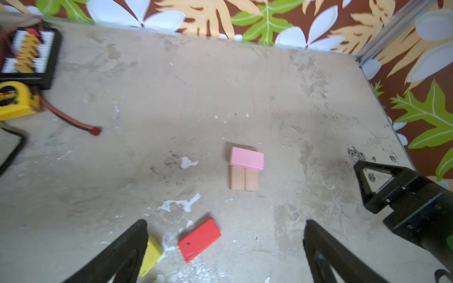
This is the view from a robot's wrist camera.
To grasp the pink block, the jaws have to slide right.
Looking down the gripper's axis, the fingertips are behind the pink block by 0.18 meters.
